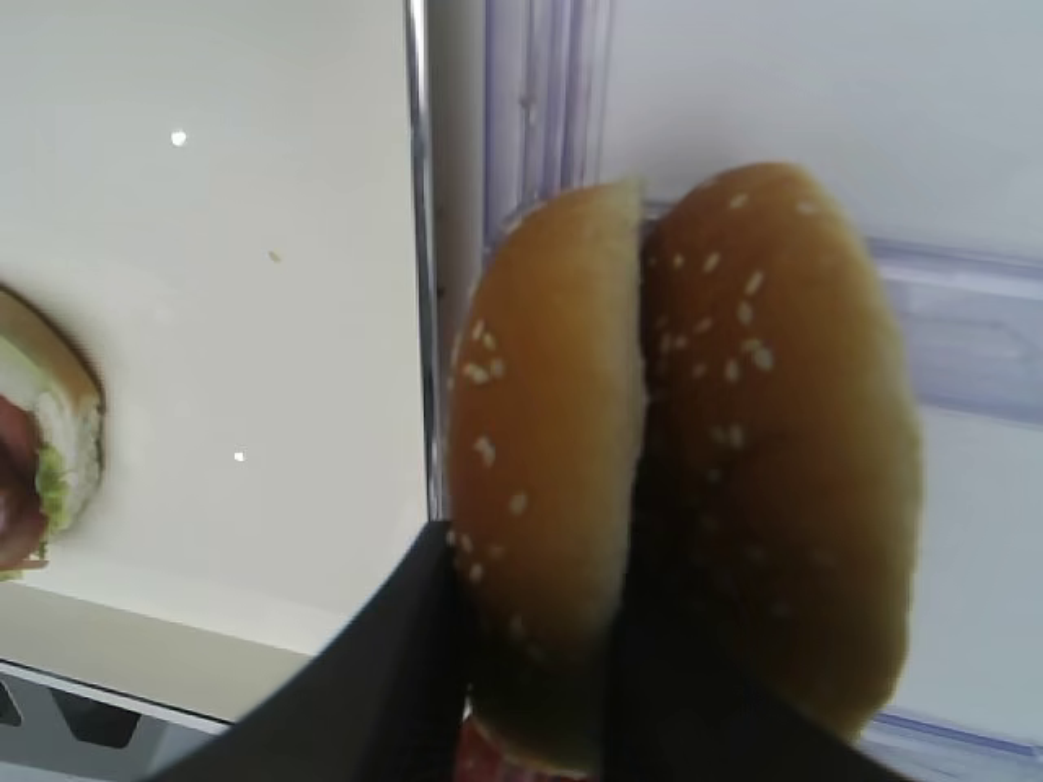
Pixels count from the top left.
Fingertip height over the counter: 0.072 m
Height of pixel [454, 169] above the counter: 0.000 m
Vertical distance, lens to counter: 0.154 m
